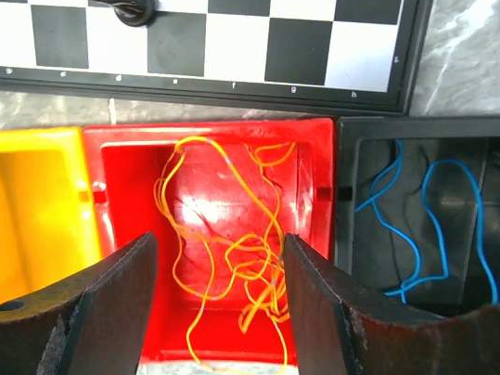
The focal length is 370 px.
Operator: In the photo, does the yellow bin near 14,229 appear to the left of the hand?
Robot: yes
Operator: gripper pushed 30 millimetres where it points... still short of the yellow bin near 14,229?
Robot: yes
